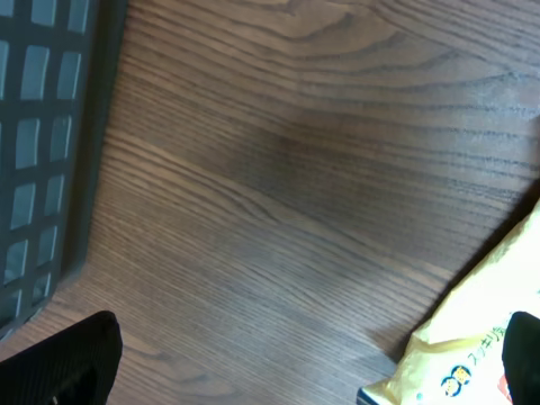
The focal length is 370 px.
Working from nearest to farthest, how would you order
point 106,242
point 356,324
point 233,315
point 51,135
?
point 51,135, point 356,324, point 233,315, point 106,242

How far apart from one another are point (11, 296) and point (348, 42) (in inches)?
9.89

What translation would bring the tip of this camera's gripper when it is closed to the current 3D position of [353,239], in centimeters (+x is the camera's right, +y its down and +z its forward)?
(4.7, -1.0, 14.1)

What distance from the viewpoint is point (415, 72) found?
7.94 inches

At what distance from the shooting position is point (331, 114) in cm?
22.2

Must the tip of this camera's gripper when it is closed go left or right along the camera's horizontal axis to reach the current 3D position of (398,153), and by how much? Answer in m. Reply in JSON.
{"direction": "right", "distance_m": 0.069}

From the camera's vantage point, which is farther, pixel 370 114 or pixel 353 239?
pixel 353 239

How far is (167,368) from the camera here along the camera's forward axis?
0.312 metres

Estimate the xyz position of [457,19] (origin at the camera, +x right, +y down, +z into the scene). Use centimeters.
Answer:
(10.2, -10.0, 18.9)

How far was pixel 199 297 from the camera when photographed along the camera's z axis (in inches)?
11.19

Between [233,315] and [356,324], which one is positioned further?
[233,315]

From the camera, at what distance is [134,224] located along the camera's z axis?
0.287 metres

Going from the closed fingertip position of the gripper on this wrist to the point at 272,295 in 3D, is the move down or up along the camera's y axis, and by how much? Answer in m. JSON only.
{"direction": "down", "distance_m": 0.033}

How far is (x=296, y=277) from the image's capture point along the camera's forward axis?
10.04 inches

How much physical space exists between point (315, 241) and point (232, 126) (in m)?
0.094

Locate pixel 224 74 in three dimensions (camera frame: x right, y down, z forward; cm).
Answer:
(-2.9, -8.2, 23.8)

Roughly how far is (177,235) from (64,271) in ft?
0.299

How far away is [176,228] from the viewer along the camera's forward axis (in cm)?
27.6

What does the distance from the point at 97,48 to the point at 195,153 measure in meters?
0.084

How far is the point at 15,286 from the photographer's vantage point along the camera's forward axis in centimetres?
23.1

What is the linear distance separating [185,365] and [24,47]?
9.62 inches

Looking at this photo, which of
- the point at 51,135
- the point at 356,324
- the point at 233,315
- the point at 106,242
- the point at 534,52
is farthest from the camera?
the point at 106,242

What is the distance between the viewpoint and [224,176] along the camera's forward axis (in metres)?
0.254

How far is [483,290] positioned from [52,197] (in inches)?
10.38

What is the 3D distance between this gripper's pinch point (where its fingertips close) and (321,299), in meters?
0.164

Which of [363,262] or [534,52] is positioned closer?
[534,52]

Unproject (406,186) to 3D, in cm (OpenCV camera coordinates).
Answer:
(8.4, -1.0, 21.7)
